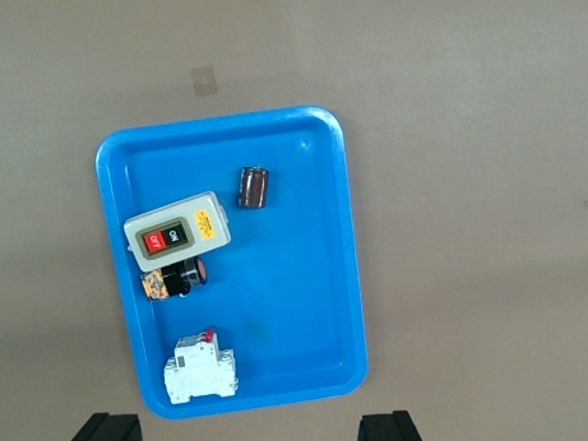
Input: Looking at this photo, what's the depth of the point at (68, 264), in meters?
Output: 0.556 meters.
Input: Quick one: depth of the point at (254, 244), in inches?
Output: 22.4 inches.
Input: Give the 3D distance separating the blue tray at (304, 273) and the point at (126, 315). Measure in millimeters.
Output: 206 millimeters.
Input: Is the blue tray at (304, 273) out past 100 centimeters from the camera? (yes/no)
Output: No.
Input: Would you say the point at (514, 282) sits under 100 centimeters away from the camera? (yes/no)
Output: Yes.
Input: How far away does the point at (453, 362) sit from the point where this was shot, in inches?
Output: 23.8 inches.
